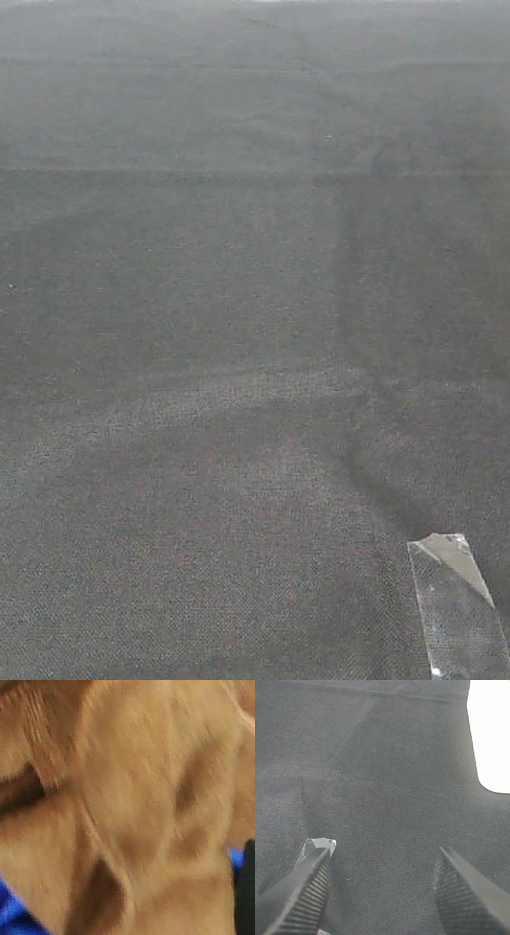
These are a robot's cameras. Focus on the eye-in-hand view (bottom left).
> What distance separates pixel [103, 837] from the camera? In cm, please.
Roughly 15cm.
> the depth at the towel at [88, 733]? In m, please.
It's roughly 0.15m from the lens.
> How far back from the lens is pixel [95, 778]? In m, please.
It's 0.15m away.
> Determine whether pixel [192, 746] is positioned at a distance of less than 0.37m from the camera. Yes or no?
Yes.
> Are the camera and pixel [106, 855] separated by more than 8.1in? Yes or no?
No.
